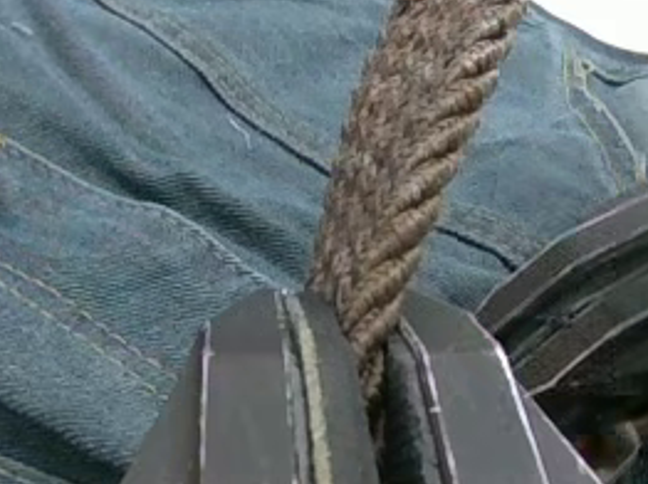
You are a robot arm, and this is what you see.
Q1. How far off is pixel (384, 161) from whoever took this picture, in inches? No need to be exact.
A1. 4 inches.

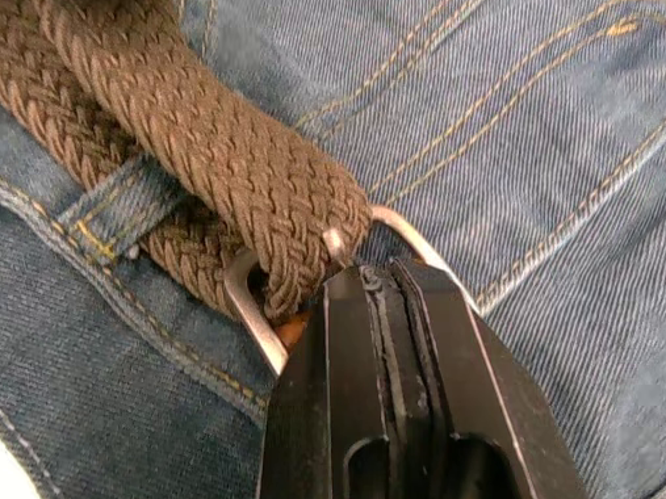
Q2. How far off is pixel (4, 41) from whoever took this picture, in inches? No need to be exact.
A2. 4 inches.

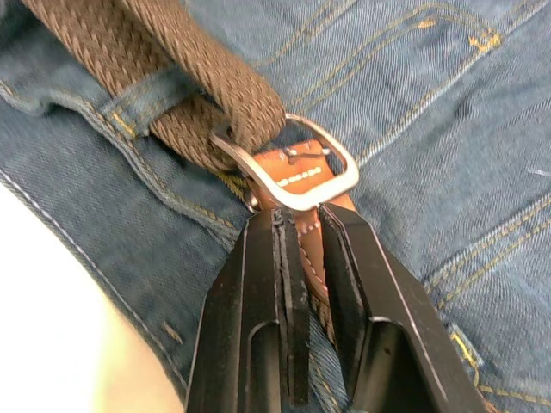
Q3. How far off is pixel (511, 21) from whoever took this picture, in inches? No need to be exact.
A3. 7 inches.

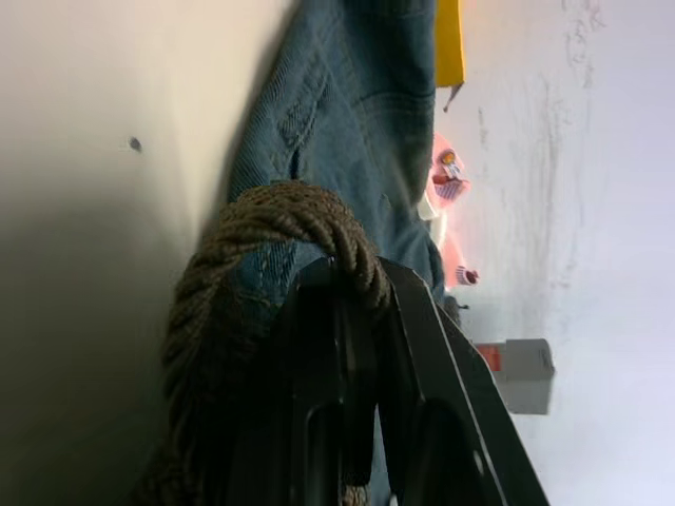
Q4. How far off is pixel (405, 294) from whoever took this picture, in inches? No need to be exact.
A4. 3 inches.

